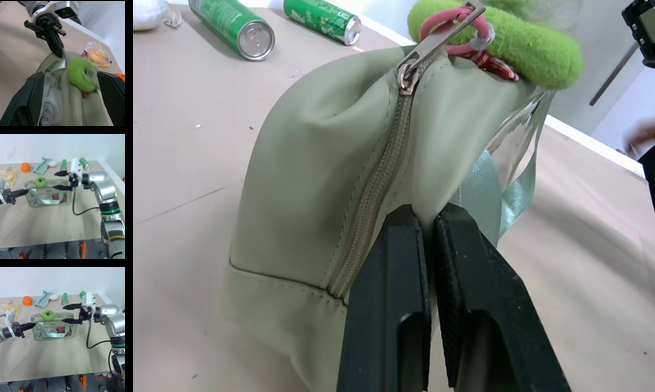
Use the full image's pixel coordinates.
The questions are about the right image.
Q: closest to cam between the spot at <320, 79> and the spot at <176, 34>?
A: spot at <320, 79>
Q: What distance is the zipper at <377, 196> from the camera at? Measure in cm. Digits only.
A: 10.7
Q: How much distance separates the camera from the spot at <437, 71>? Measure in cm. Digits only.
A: 10.5
